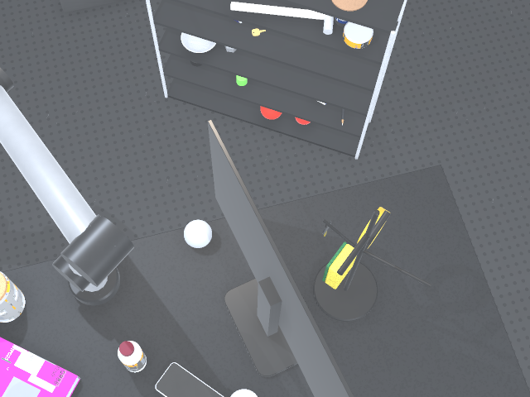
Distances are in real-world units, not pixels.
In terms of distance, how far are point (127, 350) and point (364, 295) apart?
555mm

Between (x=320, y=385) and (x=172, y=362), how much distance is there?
390mm

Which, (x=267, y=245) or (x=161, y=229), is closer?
(x=267, y=245)

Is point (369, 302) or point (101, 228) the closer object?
point (101, 228)

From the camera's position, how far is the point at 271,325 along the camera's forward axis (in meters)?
1.692

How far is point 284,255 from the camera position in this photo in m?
1.868

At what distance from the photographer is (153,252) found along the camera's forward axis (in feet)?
6.116

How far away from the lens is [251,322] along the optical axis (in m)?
1.794

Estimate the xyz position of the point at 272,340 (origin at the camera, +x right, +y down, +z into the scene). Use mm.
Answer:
(16, 321, 1779)

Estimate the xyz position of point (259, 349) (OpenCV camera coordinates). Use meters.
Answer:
(-0.012, 0.340, 1.771)

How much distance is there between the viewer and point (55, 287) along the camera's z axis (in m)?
1.827

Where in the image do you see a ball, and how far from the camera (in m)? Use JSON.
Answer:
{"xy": [198, 233], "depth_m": 1.816}

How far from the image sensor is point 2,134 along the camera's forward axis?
154.3 cm

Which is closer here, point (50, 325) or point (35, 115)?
point (50, 325)

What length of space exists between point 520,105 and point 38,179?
204.4cm

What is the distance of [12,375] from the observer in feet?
5.631

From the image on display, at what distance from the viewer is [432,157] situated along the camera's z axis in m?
2.855

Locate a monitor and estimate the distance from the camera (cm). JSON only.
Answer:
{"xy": [272, 292], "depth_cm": 154.3}

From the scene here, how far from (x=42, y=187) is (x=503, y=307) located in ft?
5.718
